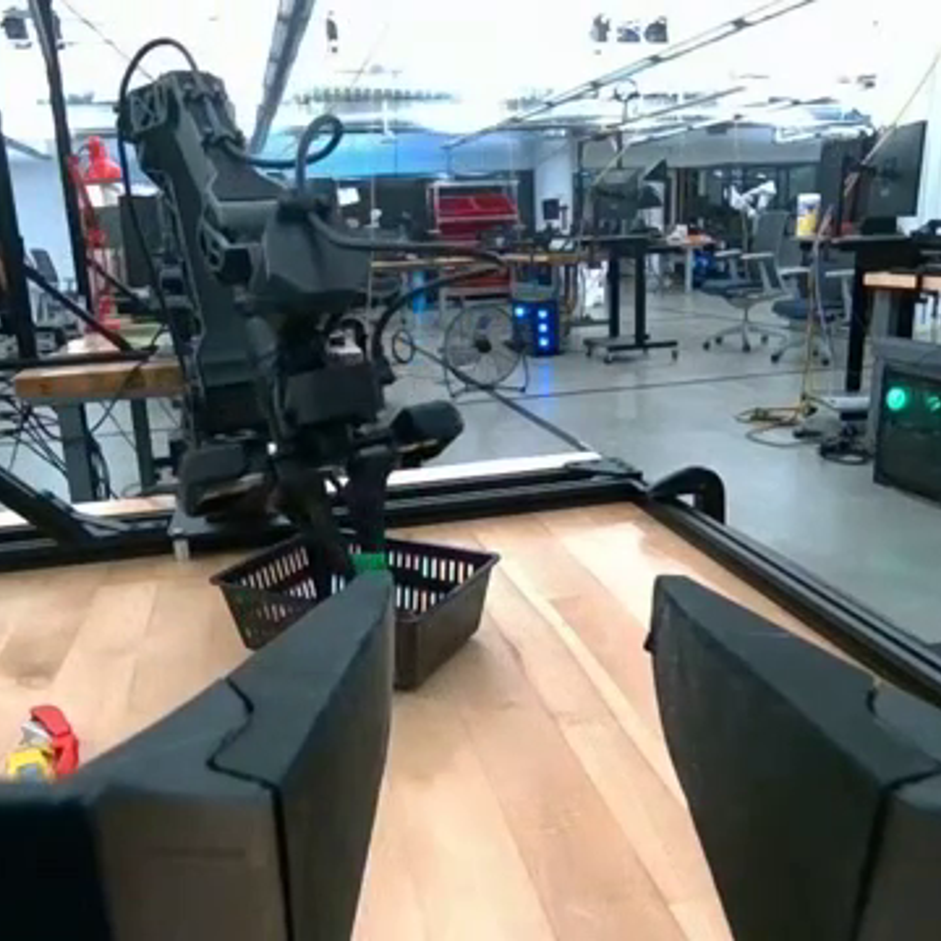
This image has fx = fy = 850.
The basket seen at [440, 612]: left or right of the hand?
I'm going with left.
How far is the basket seen at [440, 612] in front of your fingers, counting only the direction they point in metres?
0.350 m ahead.
